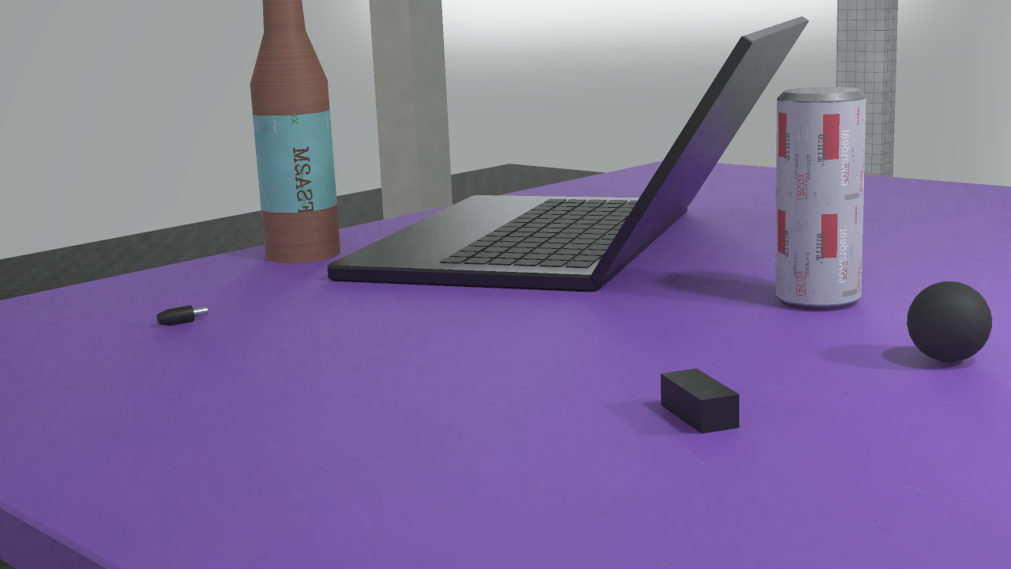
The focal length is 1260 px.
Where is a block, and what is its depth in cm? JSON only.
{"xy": [700, 401], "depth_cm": 58.2}
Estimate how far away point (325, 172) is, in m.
0.99
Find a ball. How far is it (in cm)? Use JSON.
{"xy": [949, 321], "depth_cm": 65.2}
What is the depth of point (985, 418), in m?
0.59
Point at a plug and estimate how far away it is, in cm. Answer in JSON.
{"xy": [180, 314], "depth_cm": 81.6}
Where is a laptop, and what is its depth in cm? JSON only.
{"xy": [576, 225], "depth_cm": 102.2}
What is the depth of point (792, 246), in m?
0.78
